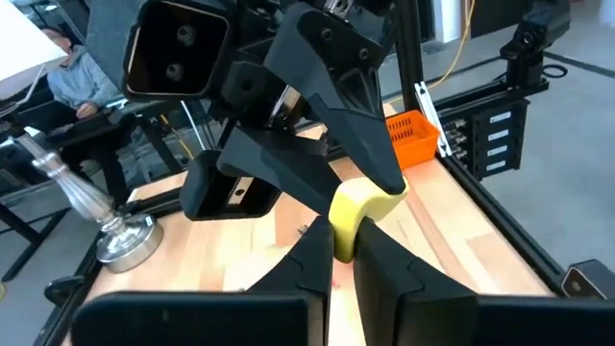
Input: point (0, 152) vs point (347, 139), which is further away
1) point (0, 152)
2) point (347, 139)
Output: 1
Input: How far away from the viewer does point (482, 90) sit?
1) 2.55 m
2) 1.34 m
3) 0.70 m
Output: 3
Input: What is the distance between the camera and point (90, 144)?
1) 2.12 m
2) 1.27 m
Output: 1
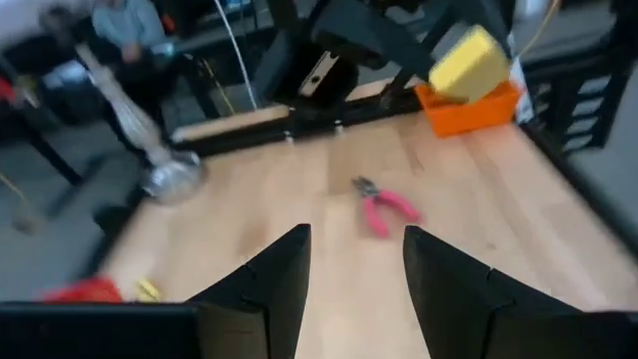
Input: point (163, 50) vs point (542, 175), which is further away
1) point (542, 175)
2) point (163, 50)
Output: 2
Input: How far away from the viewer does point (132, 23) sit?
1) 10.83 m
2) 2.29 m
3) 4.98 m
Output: 2
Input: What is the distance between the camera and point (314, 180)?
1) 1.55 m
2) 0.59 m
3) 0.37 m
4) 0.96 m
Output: 2
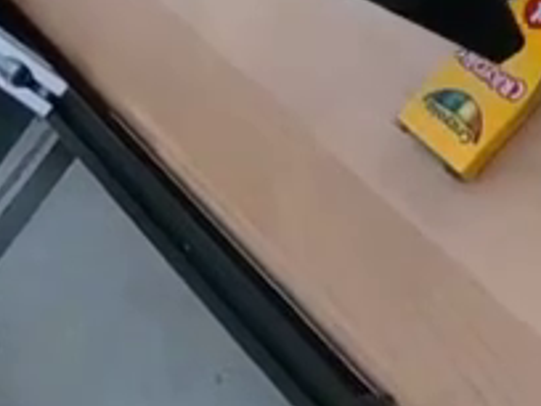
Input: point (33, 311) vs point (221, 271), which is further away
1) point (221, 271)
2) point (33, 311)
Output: 2
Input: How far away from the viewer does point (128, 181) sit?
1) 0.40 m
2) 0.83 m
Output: 1
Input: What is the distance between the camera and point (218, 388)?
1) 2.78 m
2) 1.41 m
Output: 2
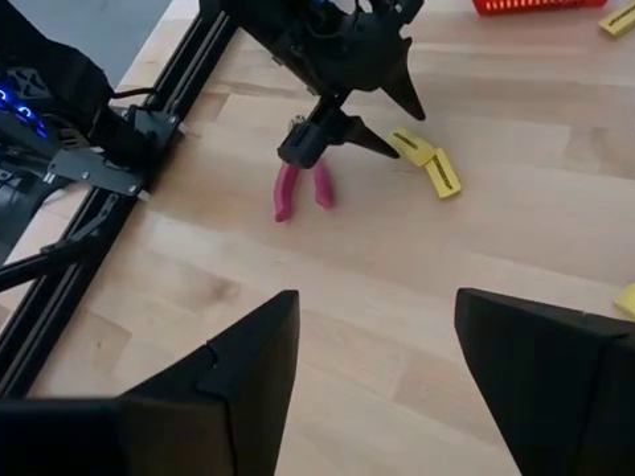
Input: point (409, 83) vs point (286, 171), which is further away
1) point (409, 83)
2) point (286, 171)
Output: 2
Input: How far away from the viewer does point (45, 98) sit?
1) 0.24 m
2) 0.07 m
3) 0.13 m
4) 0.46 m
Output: 4
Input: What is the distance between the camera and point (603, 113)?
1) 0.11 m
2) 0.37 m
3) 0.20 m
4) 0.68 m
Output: 2
